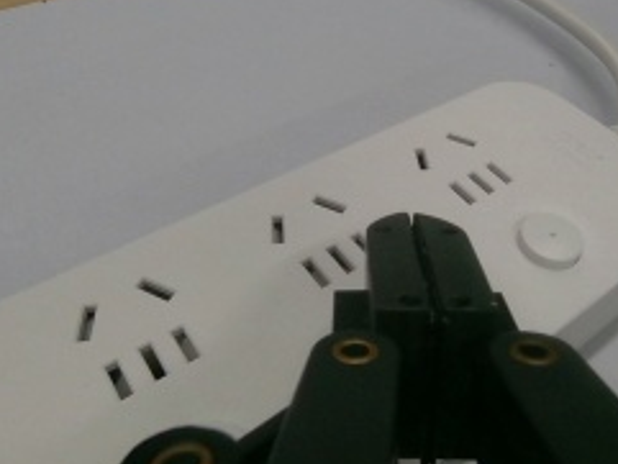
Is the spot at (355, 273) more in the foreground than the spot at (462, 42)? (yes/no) yes
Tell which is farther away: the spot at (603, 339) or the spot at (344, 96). the spot at (344, 96)
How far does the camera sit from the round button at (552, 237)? about 12.0 cm
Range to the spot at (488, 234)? about 12.2 cm
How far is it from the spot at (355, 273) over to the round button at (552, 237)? about 4.5 cm
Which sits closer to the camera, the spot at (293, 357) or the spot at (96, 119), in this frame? the spot at (293, 357)
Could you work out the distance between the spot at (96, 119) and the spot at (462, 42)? about 14.7 cm
